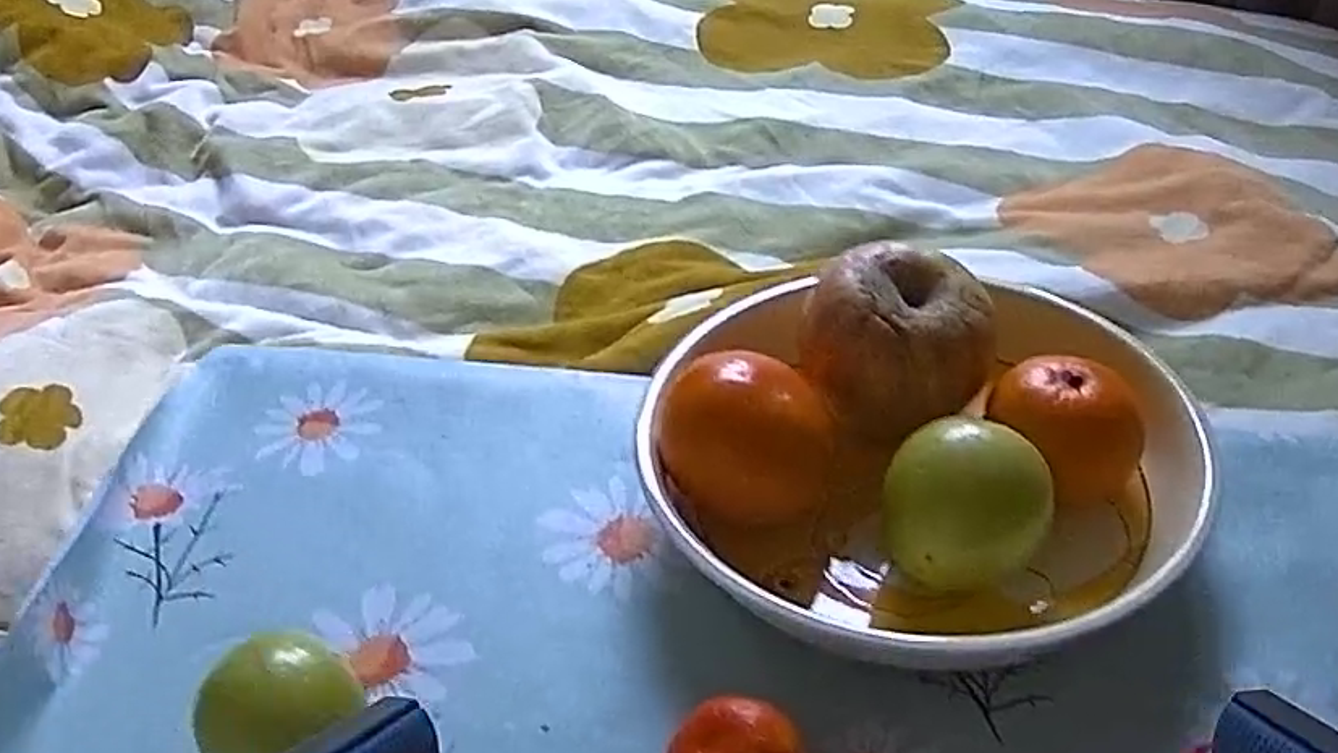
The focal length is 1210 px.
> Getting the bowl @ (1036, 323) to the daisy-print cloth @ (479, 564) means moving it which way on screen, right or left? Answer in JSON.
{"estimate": "left"}
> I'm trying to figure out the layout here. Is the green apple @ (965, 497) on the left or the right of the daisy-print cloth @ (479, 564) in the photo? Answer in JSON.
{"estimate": "right"}
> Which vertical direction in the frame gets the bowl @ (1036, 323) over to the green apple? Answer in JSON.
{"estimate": "down"}
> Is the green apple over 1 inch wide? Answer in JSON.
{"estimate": true}
